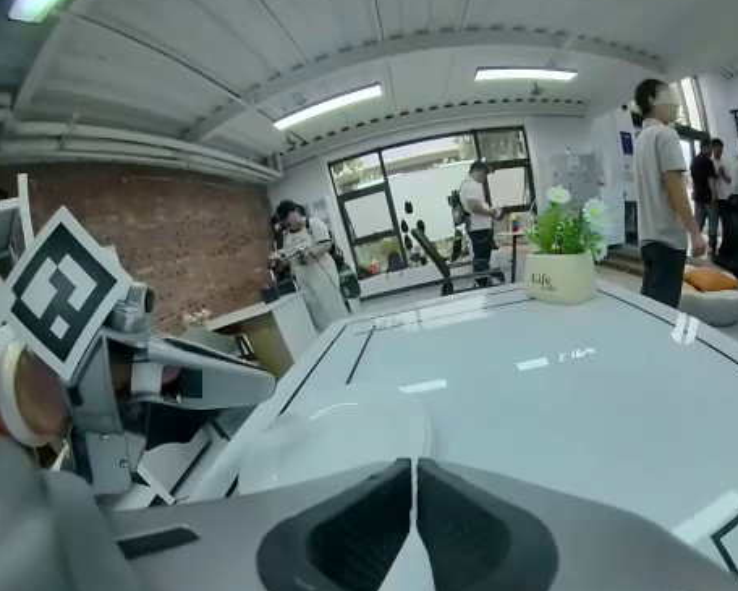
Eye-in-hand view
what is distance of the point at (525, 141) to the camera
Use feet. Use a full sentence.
In camera coordinates, the point at (525, 141) has a depth of 11.5 feet.
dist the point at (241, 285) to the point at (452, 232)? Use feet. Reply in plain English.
Straight-line distance, the point at (241, 285) to the point at (452, 232): 11.3 feet.
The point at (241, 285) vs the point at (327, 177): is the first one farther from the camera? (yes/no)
no
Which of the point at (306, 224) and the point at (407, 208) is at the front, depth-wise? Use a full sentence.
Depth-wise, of the point at (306, 224) and the point at (407, 208), the nearer is the point at (306, 224).
